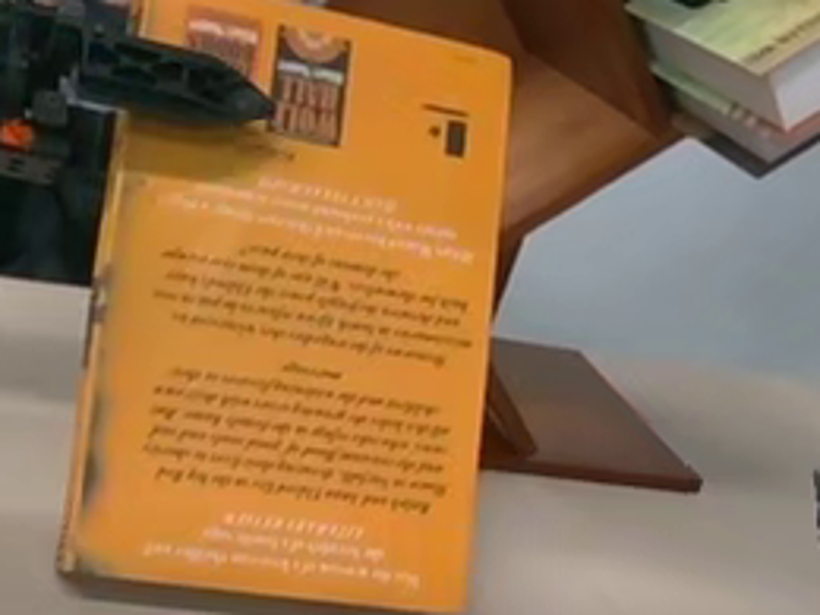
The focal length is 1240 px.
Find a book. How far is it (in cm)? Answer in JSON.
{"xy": [294, 269], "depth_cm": 49.6}
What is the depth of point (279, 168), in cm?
50.3
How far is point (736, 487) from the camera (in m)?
0.676
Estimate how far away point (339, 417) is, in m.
0.485
